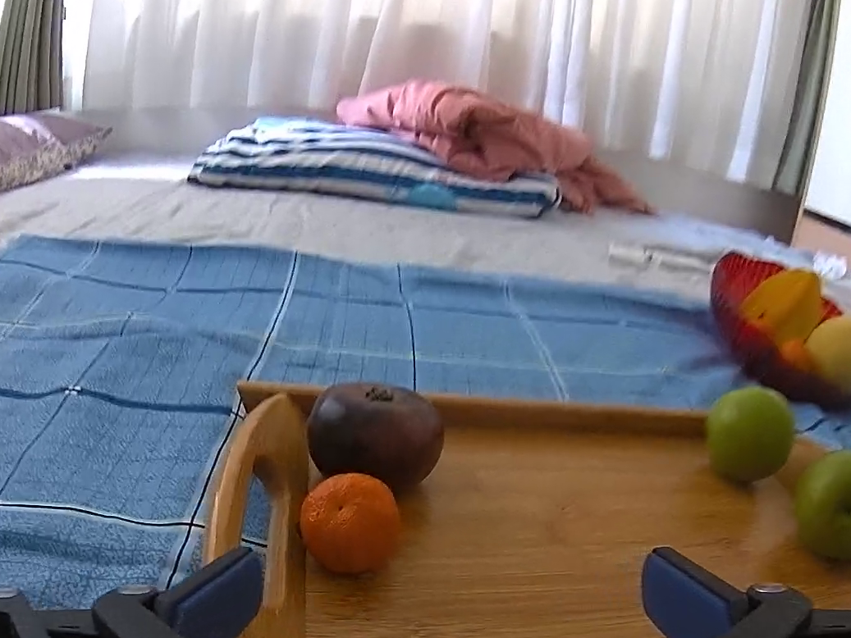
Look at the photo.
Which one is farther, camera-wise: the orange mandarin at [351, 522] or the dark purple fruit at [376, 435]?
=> The dark purple fruit
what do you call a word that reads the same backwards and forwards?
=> It's called a palindrome.
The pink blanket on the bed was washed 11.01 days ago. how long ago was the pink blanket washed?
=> 11.01 days ago
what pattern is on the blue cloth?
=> It has a checked pattern of thin dark and light lines.
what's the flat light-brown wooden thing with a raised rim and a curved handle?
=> a wooden tray
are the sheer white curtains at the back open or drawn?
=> They're drawn across the window.
